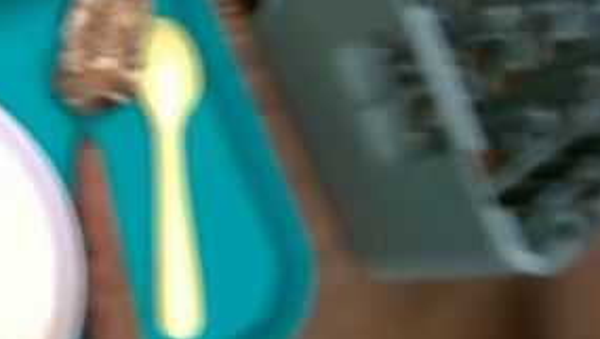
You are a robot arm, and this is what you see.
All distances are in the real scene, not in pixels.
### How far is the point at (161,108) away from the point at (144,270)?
8.0 cm.

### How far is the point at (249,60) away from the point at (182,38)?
4.7 cm.

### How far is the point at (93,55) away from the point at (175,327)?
13.5 cm.

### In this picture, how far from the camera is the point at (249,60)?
37.6 cm.

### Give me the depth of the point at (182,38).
34.2 cm.

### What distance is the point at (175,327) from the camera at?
32.5 cm.

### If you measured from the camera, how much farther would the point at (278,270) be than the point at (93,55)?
5.9 cm.

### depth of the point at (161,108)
33.3 cm.

